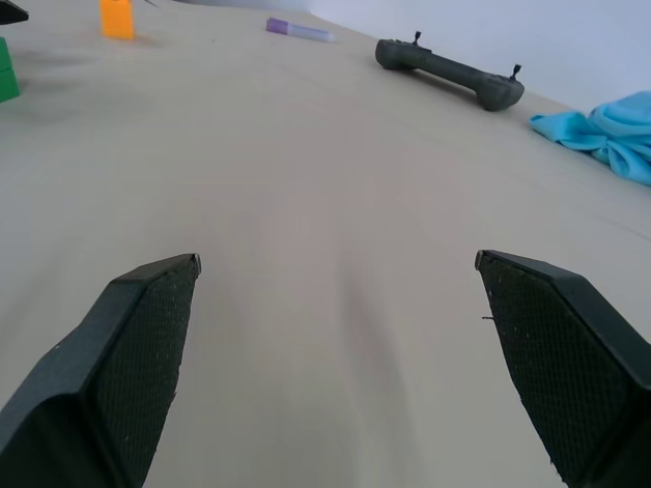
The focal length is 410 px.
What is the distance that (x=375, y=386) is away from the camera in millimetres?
156

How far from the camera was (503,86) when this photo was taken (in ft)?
1.681

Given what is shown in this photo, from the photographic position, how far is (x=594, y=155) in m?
0.467

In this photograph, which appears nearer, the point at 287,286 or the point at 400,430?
the point at 400,430

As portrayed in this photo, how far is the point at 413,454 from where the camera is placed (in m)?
0.136

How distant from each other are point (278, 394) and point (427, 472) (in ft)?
0.182

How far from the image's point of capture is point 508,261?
88 millimetres

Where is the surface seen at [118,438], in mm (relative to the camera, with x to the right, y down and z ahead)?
(-31, 30, 61)

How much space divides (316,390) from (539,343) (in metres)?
0.093

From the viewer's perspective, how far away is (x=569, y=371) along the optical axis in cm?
6.8

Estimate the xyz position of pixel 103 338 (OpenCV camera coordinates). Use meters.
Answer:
(-0.034, 0.014, 0.062)

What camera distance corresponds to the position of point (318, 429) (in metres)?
0.137

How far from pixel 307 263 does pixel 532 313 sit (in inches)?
5.45

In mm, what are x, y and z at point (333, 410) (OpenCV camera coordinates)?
(3, 59, 145)

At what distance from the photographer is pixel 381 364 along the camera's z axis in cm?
16.5

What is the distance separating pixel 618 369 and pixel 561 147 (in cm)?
50.0

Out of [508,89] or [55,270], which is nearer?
[55,270]

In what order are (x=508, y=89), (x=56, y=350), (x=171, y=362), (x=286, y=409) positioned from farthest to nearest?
(x=508, y=89)
(x=286, y=409)
(x=171, y=362)
(x=56, y=350)

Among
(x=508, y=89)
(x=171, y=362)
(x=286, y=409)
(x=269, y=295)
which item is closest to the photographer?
(x=171, y=362)

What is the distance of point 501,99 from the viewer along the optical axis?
521mm

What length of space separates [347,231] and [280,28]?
52.5 centimetres
